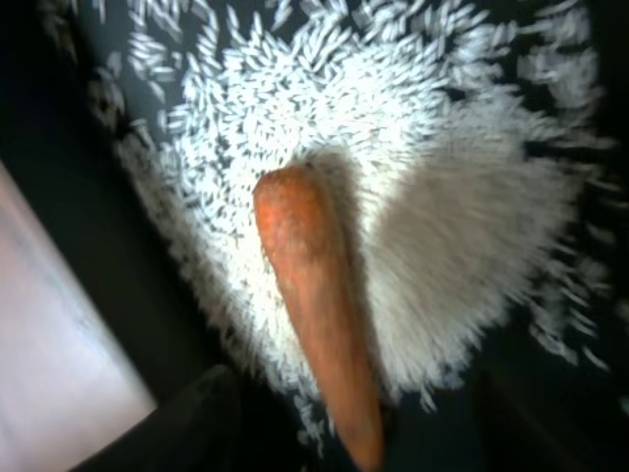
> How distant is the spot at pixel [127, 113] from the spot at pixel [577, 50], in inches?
About 6.1 inches.
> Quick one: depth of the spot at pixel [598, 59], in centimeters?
About 13.0 centimeters.
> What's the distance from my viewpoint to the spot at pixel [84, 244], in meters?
About 0.144 meters.
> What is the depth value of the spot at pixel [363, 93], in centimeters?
About 14.4 centimeters.
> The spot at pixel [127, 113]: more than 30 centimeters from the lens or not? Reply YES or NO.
NO.
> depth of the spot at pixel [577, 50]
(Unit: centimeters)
About 13.1 centimeters.
